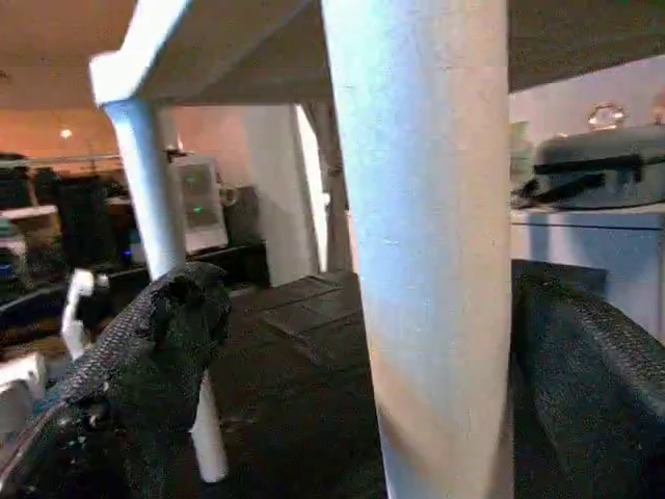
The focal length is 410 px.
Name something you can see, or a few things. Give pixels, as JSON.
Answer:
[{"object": "table", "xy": [198, 47]}]

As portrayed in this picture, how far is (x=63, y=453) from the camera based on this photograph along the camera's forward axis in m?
0.053

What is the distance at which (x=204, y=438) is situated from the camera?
38.0 cm
